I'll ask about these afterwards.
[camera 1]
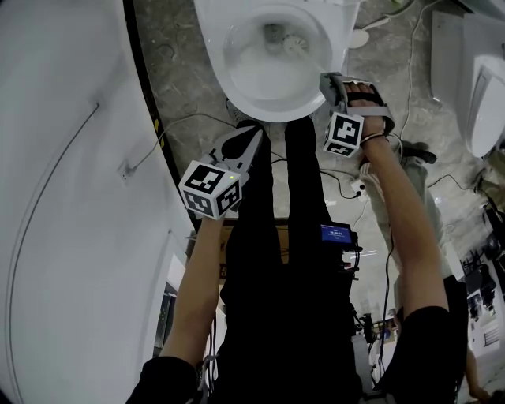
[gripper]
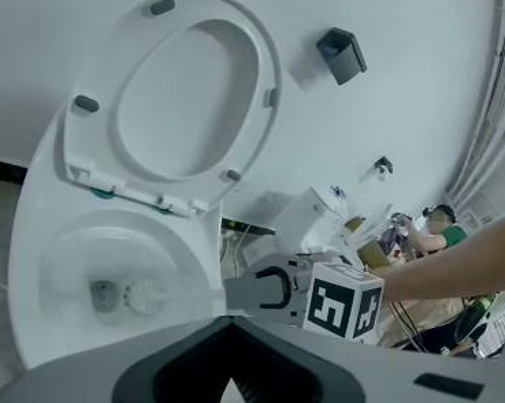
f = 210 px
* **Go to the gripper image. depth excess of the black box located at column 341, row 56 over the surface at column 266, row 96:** 22.3 cm
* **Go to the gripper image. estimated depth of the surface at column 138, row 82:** 28.7 cm
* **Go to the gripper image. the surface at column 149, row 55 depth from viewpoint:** 26.7 cm
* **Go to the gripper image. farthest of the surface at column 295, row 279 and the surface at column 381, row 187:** the surface at column 381, row 187
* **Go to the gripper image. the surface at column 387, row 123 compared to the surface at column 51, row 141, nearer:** the surface at column 51, row 141
